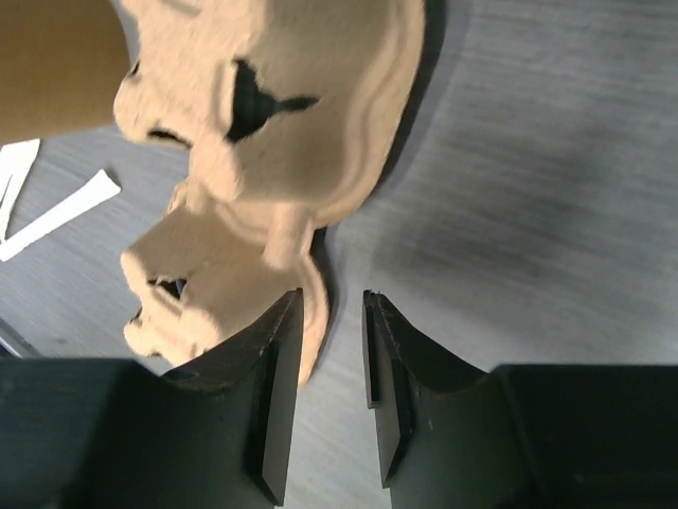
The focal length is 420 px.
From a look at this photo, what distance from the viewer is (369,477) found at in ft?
0.68

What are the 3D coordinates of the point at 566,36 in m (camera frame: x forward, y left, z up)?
(0.108, -0.059, 0.057)

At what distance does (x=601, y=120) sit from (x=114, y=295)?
0.978 ft

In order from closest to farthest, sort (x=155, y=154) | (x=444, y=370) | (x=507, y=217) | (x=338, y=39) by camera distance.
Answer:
(x=444, y=370) < (x=338, y=39) < (x=507, y=217) < (x=155, y=154)

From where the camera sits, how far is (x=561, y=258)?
0.13 m

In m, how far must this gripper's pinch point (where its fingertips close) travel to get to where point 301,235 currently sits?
0.03

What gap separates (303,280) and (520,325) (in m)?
0.08

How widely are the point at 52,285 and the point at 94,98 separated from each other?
0.23 m

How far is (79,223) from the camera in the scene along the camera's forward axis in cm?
28.3

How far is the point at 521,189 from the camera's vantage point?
12.6 cm

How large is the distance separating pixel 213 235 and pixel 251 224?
17 millimetres

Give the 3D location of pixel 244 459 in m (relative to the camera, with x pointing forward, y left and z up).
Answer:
(0.065, 0.015, -0.032)

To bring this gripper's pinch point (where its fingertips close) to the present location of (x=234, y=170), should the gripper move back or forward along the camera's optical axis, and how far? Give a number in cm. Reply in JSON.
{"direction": "back", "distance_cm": 3.4}

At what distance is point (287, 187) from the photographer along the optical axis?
12.9cm

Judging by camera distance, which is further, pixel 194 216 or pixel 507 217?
pixel 194 216

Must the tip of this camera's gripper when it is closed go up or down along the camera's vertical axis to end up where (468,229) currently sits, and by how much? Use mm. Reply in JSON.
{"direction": "up", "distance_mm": 26}

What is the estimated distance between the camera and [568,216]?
121 mm

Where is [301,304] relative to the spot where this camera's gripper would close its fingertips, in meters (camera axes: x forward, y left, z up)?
(-0.013, 0.010, 0.001)

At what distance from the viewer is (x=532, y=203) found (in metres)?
0.13

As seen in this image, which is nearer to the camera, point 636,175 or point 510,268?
point 636,175

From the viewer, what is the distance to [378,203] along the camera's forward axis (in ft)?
0.51

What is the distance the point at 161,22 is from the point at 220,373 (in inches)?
3.72

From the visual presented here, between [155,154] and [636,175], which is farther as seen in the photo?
[155,154]

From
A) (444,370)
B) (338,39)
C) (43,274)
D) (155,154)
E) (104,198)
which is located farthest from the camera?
(43,274)

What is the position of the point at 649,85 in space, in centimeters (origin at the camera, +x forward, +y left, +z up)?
(10.2, -7.7, 4.2)

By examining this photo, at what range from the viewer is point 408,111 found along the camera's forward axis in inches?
5.38

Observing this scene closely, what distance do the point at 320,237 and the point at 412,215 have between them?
43 millimetres
